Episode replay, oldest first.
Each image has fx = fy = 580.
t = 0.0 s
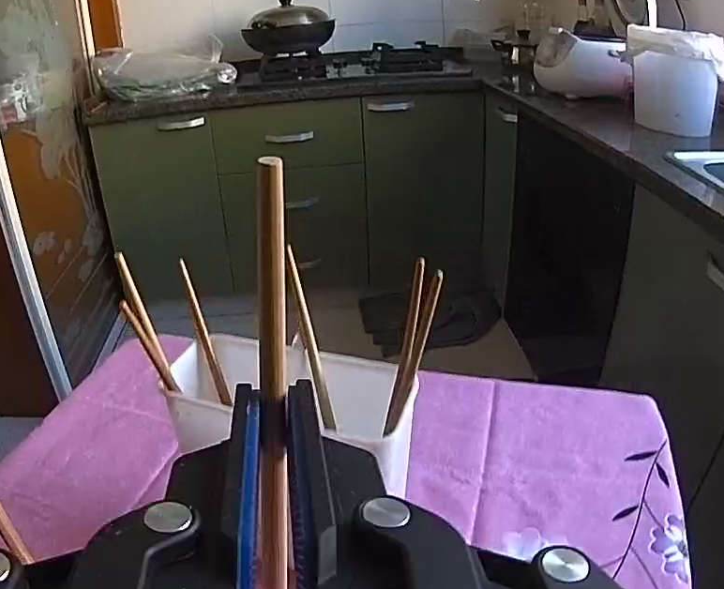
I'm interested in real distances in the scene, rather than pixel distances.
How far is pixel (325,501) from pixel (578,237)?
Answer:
127.9 cm
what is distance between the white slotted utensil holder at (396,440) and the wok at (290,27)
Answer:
173.2 cm
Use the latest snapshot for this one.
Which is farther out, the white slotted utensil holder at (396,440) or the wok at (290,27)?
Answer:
the wok
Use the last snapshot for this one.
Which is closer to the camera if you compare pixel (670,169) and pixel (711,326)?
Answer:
pixel (711,326)
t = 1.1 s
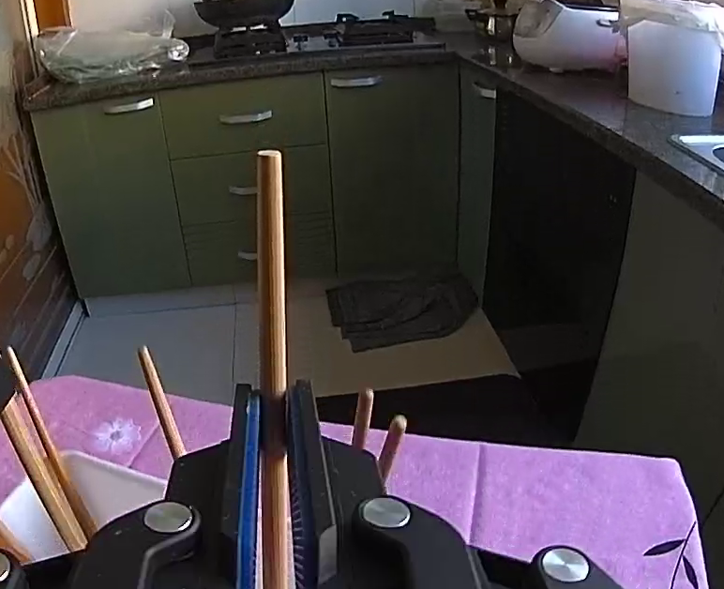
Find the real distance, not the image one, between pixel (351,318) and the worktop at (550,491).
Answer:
145.7 cm
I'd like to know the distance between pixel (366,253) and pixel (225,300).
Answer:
49.9 cm
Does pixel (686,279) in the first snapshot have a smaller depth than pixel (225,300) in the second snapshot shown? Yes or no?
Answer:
yes
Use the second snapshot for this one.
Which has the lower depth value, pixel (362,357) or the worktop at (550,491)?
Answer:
the worktop at (550,491)
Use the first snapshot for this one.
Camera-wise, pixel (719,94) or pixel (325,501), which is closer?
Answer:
pixel (325,501)
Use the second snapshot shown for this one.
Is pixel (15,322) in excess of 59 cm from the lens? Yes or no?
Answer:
yes
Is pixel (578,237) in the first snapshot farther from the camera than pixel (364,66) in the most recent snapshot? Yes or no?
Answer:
no
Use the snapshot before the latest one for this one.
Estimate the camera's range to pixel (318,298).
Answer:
209.5 cm
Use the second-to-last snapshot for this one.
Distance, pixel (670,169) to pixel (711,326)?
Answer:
29.1 cm
